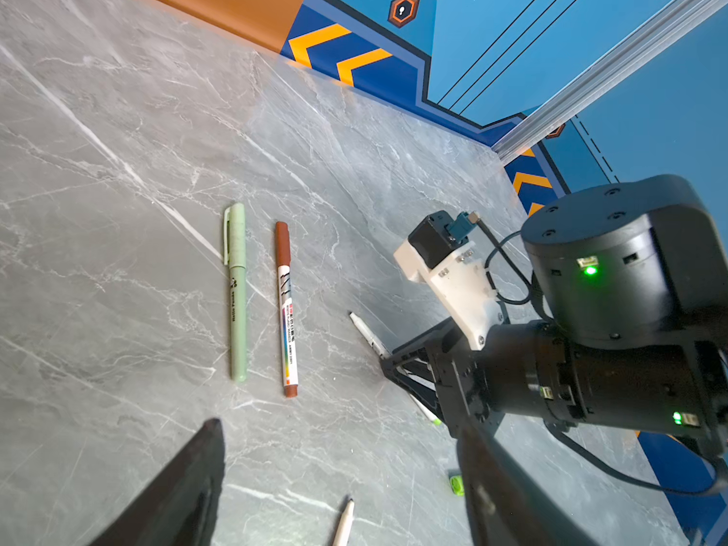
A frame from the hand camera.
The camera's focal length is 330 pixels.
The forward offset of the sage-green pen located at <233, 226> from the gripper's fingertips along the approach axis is 190mm.
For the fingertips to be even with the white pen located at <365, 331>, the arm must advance 180mm.
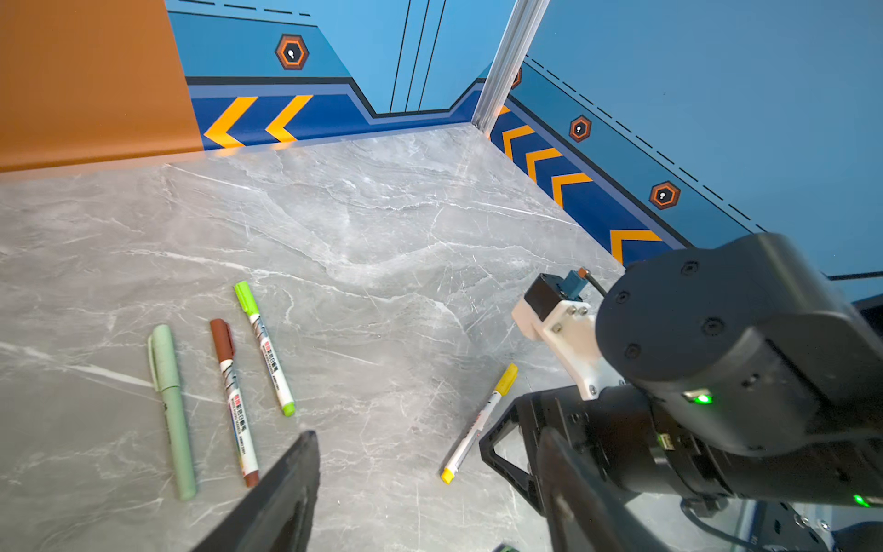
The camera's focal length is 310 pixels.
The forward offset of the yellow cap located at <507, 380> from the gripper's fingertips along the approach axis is 199mm.
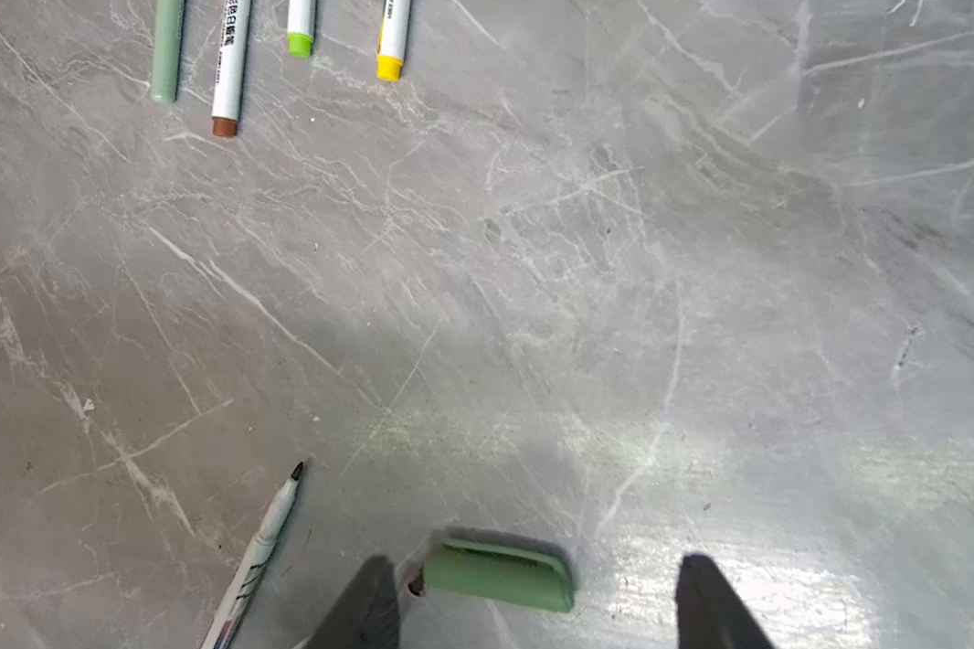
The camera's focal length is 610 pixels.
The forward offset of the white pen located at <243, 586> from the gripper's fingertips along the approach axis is 113mm.
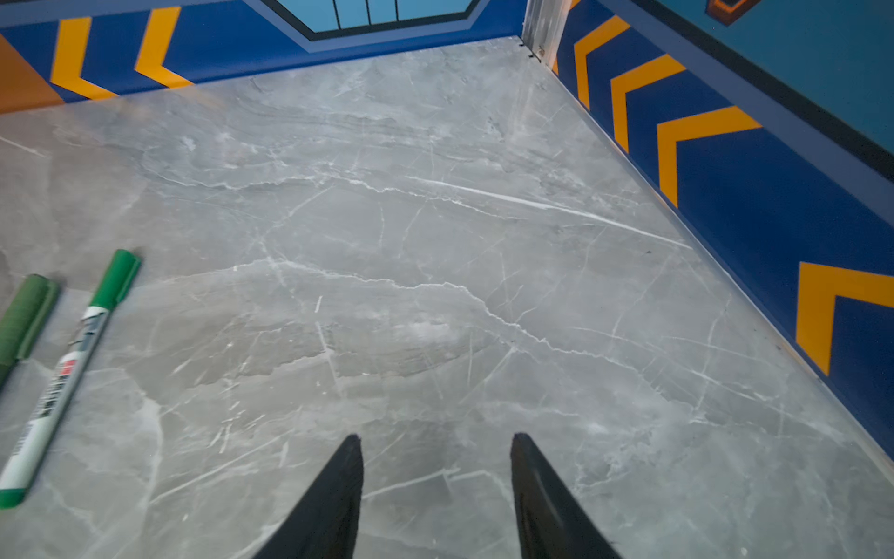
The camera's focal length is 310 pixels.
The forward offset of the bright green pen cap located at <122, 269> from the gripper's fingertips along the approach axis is 132mm.
